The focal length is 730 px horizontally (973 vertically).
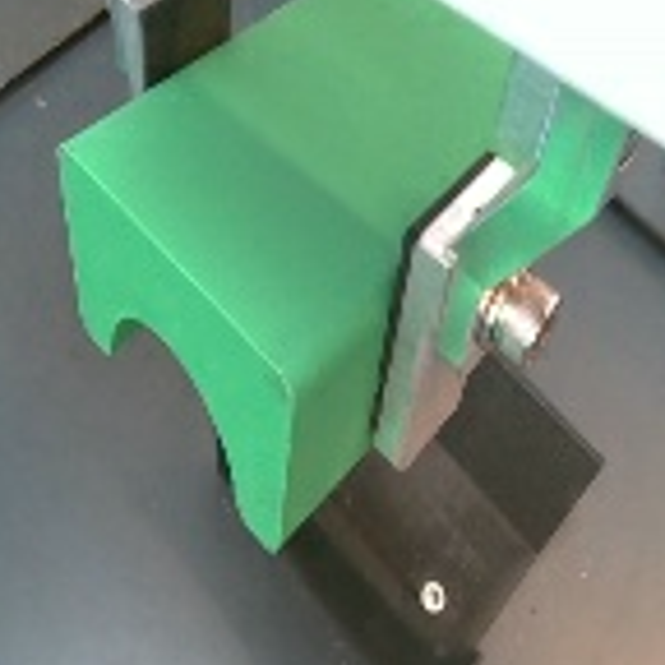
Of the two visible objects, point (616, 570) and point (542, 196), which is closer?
point (542, 196)

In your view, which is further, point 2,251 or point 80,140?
point 2,251

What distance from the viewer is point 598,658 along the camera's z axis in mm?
308

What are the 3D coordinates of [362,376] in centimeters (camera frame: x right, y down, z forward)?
(0.5, 0.6, 12.9)

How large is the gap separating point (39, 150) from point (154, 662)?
221 millimetres

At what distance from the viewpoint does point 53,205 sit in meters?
0.372

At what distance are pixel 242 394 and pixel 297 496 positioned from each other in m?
0.018

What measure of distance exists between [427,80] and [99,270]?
2.89 inches

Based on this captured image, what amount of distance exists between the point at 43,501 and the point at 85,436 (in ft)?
0.096

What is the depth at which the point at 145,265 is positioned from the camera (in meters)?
0.131

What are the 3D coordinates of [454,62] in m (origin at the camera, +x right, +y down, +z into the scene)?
(0.025, -0.042, 0.161)

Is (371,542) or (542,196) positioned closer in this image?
(542,196)

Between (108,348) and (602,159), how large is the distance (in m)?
0.104

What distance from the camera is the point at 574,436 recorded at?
1.005 ft

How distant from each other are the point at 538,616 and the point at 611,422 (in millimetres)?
84

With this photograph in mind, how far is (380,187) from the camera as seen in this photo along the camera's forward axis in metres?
0.137

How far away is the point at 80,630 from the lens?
0.935 ft

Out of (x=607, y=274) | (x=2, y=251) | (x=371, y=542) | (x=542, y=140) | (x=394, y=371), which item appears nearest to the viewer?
(x=542, y=140)

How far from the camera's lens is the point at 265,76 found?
153mm

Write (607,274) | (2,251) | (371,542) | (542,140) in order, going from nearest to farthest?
(542,140), (371,542), (2,251), (607,274)

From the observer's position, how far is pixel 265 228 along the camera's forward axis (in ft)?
0.421

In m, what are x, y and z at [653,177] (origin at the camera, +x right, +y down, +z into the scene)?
(0.159, -0.057, 0.393)

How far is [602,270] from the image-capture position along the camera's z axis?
39.1cm
